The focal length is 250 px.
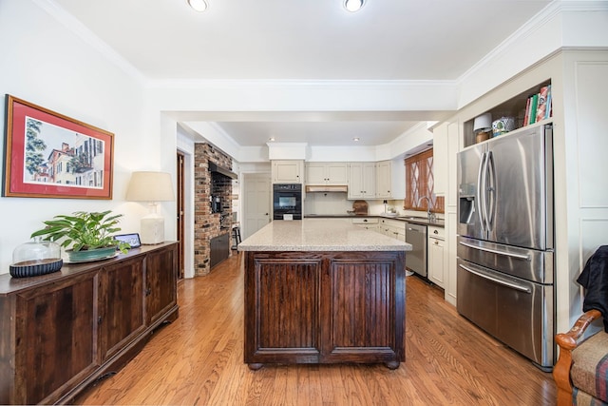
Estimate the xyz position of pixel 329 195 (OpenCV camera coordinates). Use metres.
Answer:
(0.63, -0.19, 6.14)

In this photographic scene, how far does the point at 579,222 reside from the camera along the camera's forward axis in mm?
1638

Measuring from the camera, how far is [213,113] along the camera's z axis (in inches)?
109

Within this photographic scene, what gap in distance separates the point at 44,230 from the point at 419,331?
9.52ft

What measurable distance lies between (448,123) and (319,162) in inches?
125

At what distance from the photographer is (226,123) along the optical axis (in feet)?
13.1

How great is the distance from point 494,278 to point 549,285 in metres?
0.38

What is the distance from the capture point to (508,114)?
249cm

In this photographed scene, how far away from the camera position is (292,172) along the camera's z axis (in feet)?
17.6

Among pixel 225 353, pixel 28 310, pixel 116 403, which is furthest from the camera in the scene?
pixel 225 353

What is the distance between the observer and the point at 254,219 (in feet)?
20.8

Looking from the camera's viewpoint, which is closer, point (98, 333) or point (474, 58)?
point (98, 333)

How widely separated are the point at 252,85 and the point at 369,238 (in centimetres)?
203

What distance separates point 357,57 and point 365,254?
5.85 ft

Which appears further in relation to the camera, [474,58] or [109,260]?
[474,58]

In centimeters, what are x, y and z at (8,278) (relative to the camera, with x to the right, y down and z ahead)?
(-155, 39, 129)

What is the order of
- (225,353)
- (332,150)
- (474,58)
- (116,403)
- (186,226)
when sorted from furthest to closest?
(332,150) → (186,226) → (474,58) → (225,353) → (116,403)

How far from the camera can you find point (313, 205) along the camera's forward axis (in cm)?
616

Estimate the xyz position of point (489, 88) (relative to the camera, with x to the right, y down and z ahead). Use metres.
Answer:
(1.70, -1.04, 2.26)

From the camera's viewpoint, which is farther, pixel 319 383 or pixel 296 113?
pixel 296 113

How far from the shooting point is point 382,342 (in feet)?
5.68

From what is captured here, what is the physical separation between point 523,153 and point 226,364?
2694 mm

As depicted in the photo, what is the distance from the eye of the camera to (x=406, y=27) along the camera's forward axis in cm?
190
